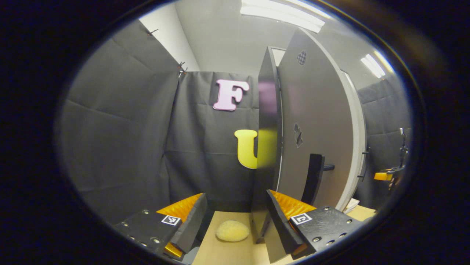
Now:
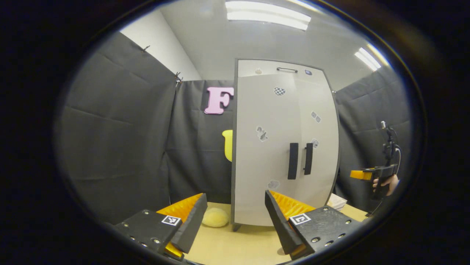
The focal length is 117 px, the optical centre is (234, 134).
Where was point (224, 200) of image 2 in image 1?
[237, 209]
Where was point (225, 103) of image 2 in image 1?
[238, 99]
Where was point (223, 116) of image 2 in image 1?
[235, 113]
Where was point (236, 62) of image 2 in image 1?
[268, 50]
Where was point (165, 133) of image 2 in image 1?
[164, 131]
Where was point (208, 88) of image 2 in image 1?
[218, 80]
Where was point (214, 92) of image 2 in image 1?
[224, 85]
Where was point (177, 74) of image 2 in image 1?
[181, 64]
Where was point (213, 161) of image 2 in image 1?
[224, 167]
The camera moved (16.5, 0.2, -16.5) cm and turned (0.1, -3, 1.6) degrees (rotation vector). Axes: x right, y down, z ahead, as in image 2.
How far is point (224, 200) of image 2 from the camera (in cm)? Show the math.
Match in image 1: (237, 209)
Lens distortion: too large to triangulate
Depth ≈ 97.3 cm
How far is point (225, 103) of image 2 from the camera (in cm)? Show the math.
Match in image 1: (238, 99)
Lens distortion: too large to triangulate
Depth ≈ 114.4 cm
